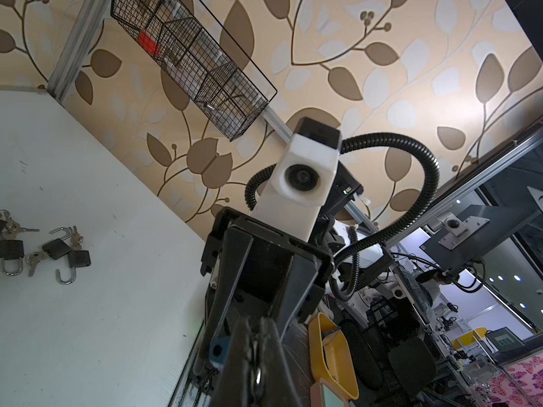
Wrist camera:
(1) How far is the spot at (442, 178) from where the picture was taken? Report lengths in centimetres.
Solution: about 68.2 cm
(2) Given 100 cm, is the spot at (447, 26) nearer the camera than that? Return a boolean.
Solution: true
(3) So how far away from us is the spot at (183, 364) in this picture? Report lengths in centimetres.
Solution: about 44.2 cm
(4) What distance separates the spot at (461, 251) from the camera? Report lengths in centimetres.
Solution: about 62.3 cm
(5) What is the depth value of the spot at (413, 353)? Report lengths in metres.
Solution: about 2.263 m
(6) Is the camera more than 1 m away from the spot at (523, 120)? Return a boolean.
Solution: false
